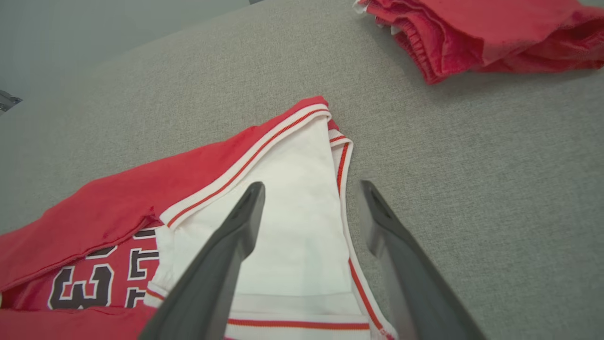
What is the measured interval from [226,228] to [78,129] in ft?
1.17

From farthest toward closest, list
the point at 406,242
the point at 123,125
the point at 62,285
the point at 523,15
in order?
the point at 123,125, the point at 62,285, the point at 523,15, the point at 406,242

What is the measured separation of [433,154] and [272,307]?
159mm

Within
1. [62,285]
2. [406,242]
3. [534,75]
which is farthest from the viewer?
[62,285]

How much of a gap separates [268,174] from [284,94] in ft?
0.31

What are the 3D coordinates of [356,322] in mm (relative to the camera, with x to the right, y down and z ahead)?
(33, 93, 138)

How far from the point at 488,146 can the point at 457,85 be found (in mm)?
60

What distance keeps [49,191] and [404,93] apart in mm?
404

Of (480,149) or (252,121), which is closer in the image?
(480,149)

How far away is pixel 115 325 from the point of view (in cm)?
17.5

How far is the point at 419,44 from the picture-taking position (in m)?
0.17

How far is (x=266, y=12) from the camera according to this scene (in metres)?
0.32

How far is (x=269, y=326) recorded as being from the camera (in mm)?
150

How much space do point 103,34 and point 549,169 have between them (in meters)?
1.01

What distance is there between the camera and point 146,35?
69.0 centimetres

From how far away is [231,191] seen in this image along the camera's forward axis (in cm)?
18.9

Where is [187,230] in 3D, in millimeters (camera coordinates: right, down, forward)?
(-90, 49, 183)

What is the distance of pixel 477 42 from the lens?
0.14m

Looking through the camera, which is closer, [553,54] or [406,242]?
[406,242]

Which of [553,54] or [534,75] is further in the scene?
[534,75]

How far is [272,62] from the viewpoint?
0.845 feet

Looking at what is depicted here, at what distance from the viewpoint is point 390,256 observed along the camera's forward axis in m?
0.07

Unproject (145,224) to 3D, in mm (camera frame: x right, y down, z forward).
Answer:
(-136, 49, 200)
